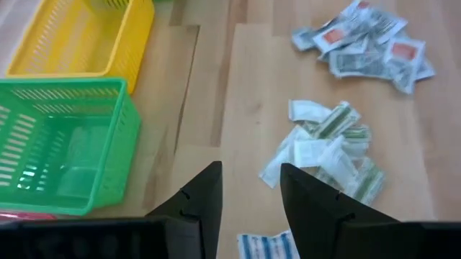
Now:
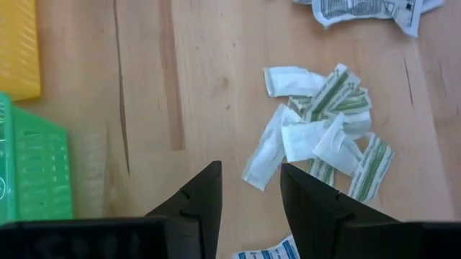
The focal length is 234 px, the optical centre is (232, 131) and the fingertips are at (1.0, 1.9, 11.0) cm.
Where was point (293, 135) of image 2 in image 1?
[302, 147]
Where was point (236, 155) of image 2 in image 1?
[257, 157]
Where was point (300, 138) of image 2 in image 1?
[307, 150]
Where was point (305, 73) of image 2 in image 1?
[318, 107]
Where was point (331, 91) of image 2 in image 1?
[336, 120]
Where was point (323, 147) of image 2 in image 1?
[324, 158]
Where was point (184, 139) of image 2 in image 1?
[221, 140]
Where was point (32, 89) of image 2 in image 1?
[131, 86]
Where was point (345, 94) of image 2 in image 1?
[348, 124]
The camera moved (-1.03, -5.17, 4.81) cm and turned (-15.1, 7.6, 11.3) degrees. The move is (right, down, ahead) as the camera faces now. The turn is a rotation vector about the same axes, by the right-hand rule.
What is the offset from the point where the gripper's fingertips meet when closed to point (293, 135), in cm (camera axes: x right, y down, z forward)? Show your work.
Match in image 1: (302, 147)
Lens distortion: small
With the camera's turn undone = (302, 147) rotated by (15.1, -7.6, -11.3) degrees = (266, 74)
Disparity in y = 74 − 135 = -61 px
Pixels from centre = 74 − 131 = -57 px
Depth = (focal length × move down − pixels from centre × move ahead) ÷ disparity = (234 × (-5.17) − (-57) × 4.81) ÷ (-61) = (-1209.78 − (-274.17)) ÷ (-61) = -935.61 ÷ (-61) = 15.3 cm
Right of the camera = (x − centre x) × depth ÷ focal length = (293 − 232) × 15.3 ÷ 234 = 4.0 cm
Down from the camera = (y − centre y) × depth ÷ focal length = (135 − 131) × 15.3 ÷ 234 = 0.3 cm
Offset = (right, down, depth) − fingertips = (4.0, 0.3, 15.3) − (1.0, 1.9, 11.0) = (3.0, -1.6, 4.3) cm
Would the fingertips close on that exact spot? no
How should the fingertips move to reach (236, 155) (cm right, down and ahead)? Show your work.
Match in image 1: (257, 157)
Lens distortion: small
With the camera's turn undone = (257, 157) rotated by (15.1, -7.6, -11.3) degrees = (224, 93)
Disparity in y = 93 − 155 = -62 px
Pixels from centre = 93 − 131 = -38 px
Depth = (focal length × move down − pixels from centre × move ahead) ÷ disparity = (234 × (-5.17) − (-38) × 4.81) ÷ (-62) = (-1209.78 − (-182.78)) ÷ (-62) = -1027 ÷ (-62) = 16.6 cm
Right of the camera = (x − centre x) × depth ÷ focal length = (236 − 232) × 16.6 ÷ 234 = 0.3 cm
Down from the camera = (y − centre y) × depth ÷ focal length = (155 − 131) × 16.6 ÷ 234 = 1.7 cm
Offset = (right, down, depth) − fingertips = (0.3, 1.7, 16.6) − (1.0, 1.9, 11.0) = (-0.7, -0.2, 5.6) cm
Would the fingertips close on that exact spot? no
